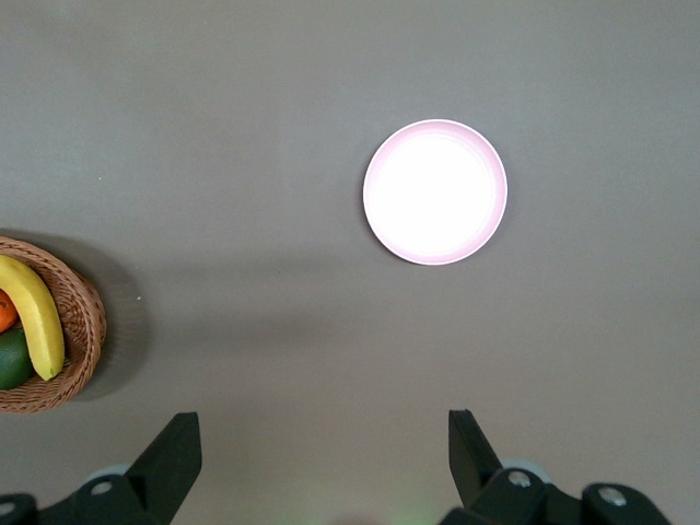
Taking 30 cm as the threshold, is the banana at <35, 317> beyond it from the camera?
yes
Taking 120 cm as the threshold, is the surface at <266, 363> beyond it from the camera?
no
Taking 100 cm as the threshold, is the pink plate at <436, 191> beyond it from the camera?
no
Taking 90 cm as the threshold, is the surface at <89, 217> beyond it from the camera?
no
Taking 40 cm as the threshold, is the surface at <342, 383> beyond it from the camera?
yes
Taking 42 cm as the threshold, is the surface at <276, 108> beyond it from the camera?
yes
